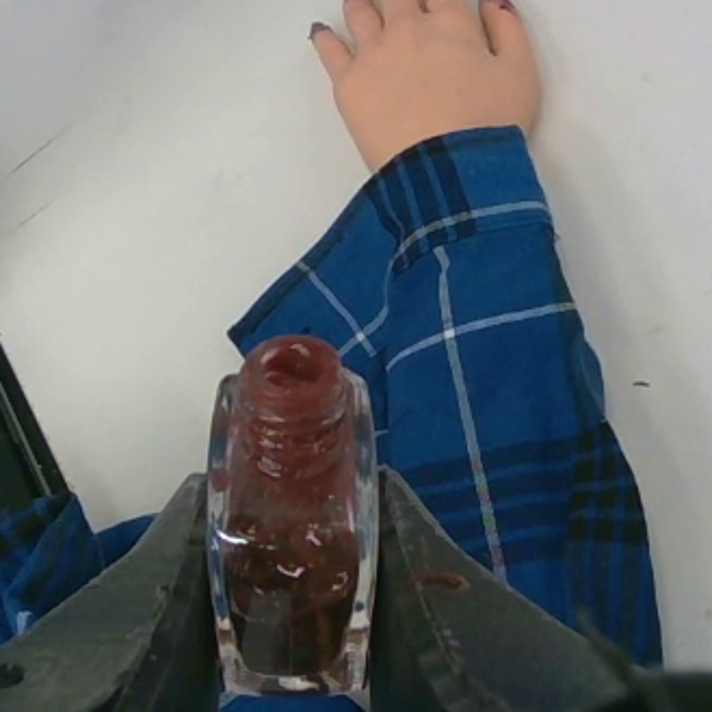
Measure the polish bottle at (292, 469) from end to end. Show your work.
True size: about 4.7 cm
Edge pixels: (292, 336), (292, 693)
Size in the image = 693 - 336 = 357 px
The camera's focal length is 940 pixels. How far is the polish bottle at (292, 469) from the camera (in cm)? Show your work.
Depth = focal length * true size / size in the image = 940 * 4.7 / 357 = 12.4 cm
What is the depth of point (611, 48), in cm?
40.6
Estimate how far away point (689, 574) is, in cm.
30.5
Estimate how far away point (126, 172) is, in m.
0.486
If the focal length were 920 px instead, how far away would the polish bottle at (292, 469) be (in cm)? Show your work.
Depth = focal length * true size / size in the image = 920 * 4.7 / 357 = 12.1 cm
